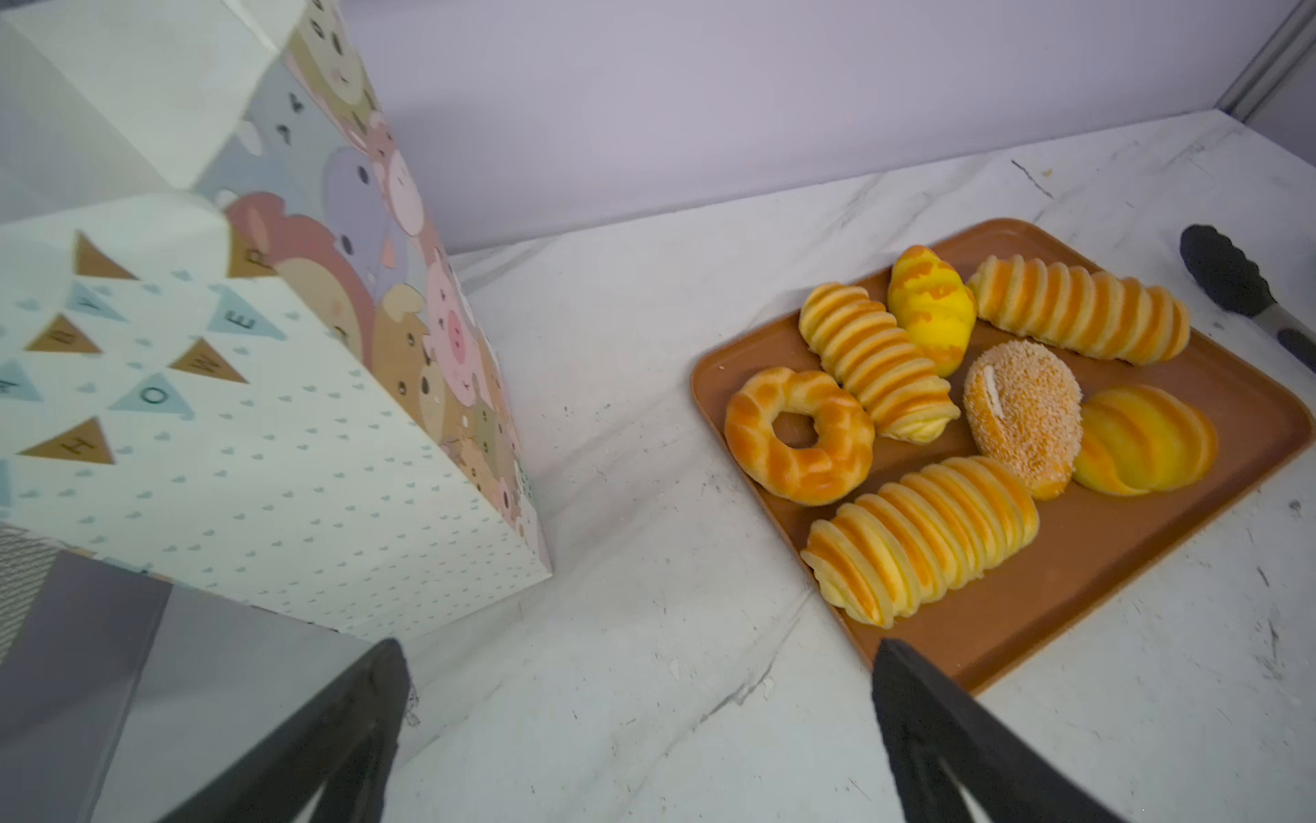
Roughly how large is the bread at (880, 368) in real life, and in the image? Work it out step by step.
Real size ≈ 14.1 cm
Opposite edges: (813, 290), (938, 436)
Apparent size = √((938 - 813)² + (436 - 290)²) = 192 px
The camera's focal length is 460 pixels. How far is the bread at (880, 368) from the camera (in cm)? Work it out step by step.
Distance from the camera = focal length · real size / apparent size = 460 · 14.1 / 192 = 33.8 cm
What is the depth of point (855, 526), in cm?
28.0
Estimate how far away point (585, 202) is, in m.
0.52
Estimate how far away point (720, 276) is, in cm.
46.0
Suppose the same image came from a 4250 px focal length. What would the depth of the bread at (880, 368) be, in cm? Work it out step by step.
Distance from the camera = focal length · real size / apparent size = 4250 · 14.1 / 192 = 312.1 cm
